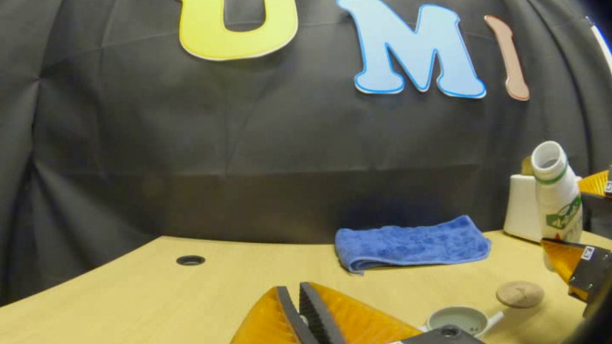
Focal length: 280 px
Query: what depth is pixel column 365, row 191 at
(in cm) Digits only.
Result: 65
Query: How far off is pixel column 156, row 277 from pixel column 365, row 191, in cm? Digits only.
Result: 49
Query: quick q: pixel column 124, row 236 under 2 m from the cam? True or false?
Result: true
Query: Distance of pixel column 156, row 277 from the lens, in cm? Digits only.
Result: 39
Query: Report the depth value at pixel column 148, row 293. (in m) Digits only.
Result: 0.32
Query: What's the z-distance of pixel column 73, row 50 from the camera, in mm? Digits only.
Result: 526
